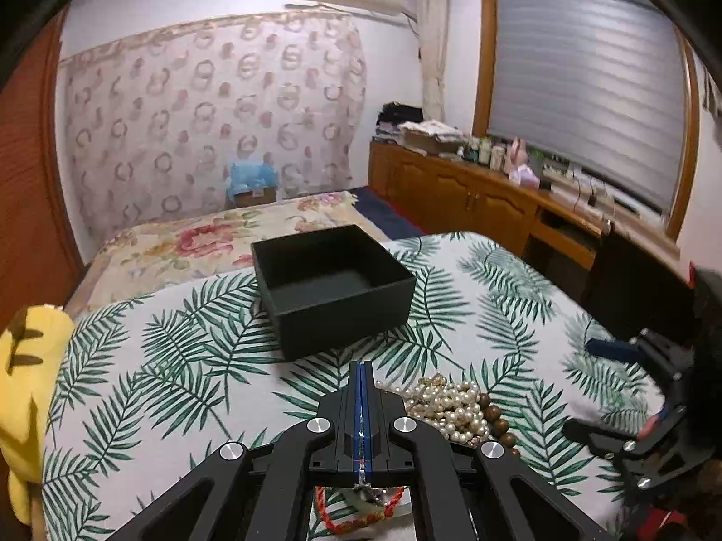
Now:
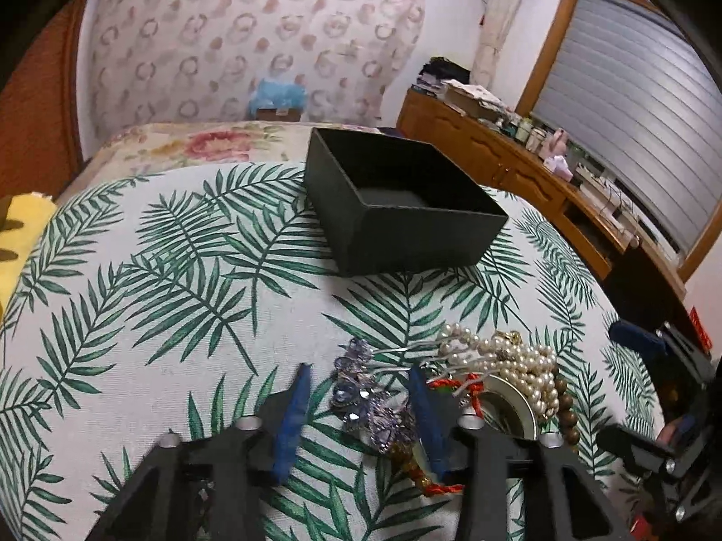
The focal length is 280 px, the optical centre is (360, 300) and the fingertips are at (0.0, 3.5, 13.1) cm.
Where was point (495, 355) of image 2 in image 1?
[414, 401]
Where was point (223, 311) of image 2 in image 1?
[206, 399]
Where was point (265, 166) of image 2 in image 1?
[228, 278]
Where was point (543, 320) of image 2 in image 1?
[481, 354]
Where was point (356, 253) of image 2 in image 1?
[288, 346]
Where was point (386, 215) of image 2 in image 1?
[302, 315]
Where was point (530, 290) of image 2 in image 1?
[468, 329]
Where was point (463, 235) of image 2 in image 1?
[375, 308]
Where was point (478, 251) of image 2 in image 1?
[404, 312]
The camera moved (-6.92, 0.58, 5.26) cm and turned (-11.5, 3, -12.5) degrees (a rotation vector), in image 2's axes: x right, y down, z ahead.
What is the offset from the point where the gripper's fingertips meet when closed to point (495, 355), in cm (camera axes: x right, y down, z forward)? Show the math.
Same point in image 1: (414, 401)
Lens distortion: too large to triangulate
Depth ~ 16.1 cm
Right of the camera ~ 8.6 cm
Down from the camera ~ 3.5 cm
Offset = (right, down, depth) - fingertips = (8.6, 3.5, 16.1) - (0.0, 3.5, 13.1) = (8.6, 0.0, 3.0) cm
Would closing now pinch that exact spot? no
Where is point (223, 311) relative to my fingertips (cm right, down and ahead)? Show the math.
Same point in image 1: (206, 399)
Lens distortion: too large to triangulate
Depth ~ 14.3 cm
Right of the camera ~ -7.7 cm
Down from the camera ~ 0.6 cm
Offset = (right, down, depth) - fingertips = (-7.7, 0.6, 14.3) - (0.0, 3.5, 13.1) = (-7.7, -2.9, 1.2) cm
Would closing now pinch that exact spot? no
